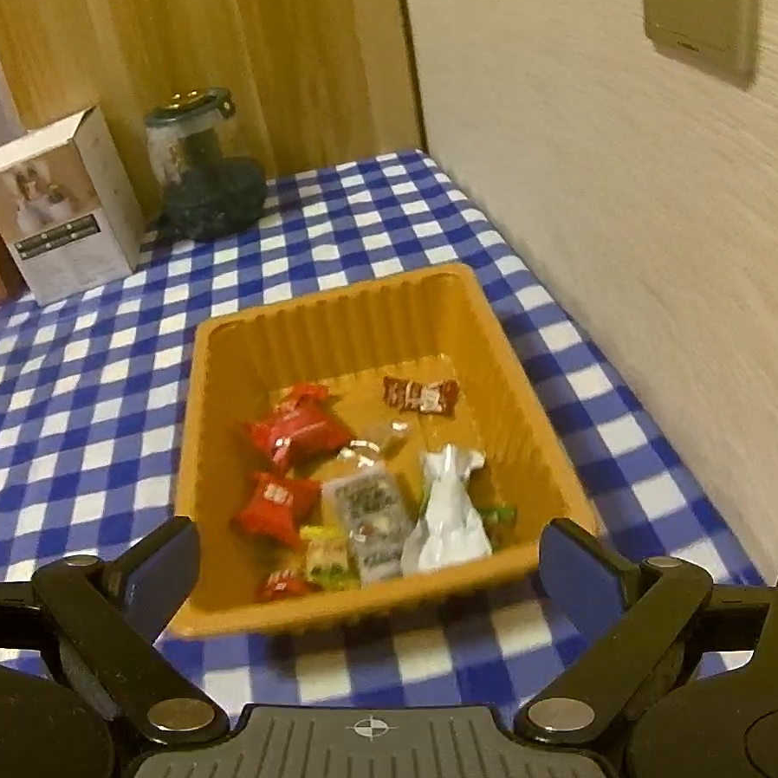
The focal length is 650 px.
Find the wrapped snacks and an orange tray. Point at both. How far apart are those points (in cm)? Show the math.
Wrapped snacks: pixel (372, 493), depth ~ 38.6 cm
Orange tray: pixel (463, 328), depth ~ 46.7 cm
Offset across the image ~ 12.4 cm
Depth offset = 46.7 - 38.6 = 8.1 cm
Straight-line distance = sqrt(offset across the image**2 + depth offset**2) = sqrt(12.4**2 + 8.1**2) = 14.8 cm
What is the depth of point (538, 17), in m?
0.411
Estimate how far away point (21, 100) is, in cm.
68.0
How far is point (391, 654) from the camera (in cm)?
32.6
